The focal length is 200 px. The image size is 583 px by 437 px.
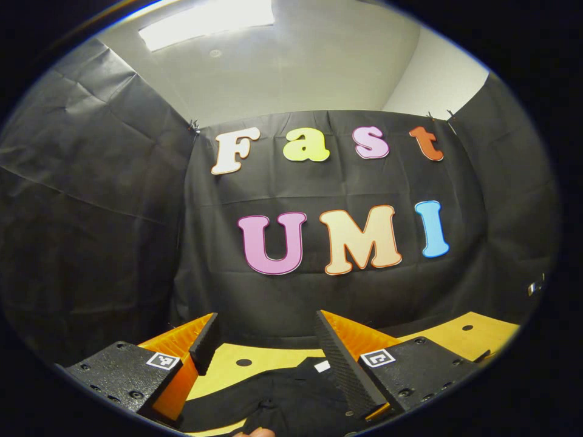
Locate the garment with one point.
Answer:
(298,394)

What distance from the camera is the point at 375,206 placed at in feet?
2.527

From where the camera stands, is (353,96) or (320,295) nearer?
(320,295)

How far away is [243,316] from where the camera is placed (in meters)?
0.733

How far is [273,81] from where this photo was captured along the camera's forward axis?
1.586 m

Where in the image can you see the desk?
(471,334)

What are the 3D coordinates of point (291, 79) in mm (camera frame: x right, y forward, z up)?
(62, 1565, 1694)

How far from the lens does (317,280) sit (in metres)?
0.732

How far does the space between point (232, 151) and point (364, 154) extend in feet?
2.282

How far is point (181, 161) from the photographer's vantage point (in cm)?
91.0

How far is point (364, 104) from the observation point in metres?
1.813

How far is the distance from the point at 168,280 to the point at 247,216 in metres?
0.514

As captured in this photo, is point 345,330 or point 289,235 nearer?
point 345,330

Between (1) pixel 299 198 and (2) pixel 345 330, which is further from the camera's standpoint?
(1) pixel 299 198

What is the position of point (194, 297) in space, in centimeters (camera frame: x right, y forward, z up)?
(-46.8, 78.6, -44.8)

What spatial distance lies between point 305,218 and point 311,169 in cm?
27.1

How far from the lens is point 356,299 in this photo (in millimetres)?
687

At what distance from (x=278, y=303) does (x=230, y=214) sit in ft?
1.673

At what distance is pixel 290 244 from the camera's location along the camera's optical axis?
0.785m
